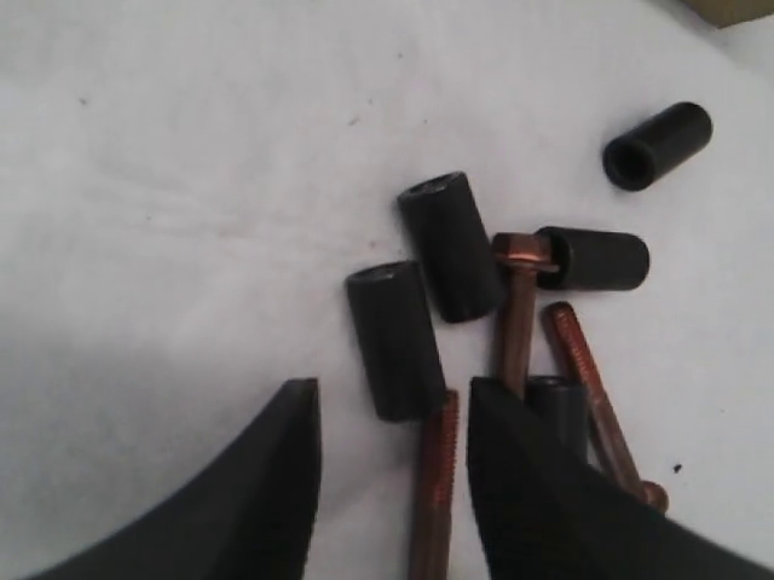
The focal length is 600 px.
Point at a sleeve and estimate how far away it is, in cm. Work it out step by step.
Location: (394, 338)
Endpoints: (360, 350), (435, 335)
Size in the image = √((435 − 360)² + (350 − 335)²) = 76 px
True size ≈ 1.8 cm
Distance from the camera = focal length × true size ÷ size in the image = 600 × 1.8 ÷ 76 = 14.2 cm
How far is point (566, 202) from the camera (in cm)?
18.1
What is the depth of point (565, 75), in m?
0.180
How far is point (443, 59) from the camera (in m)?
0.157
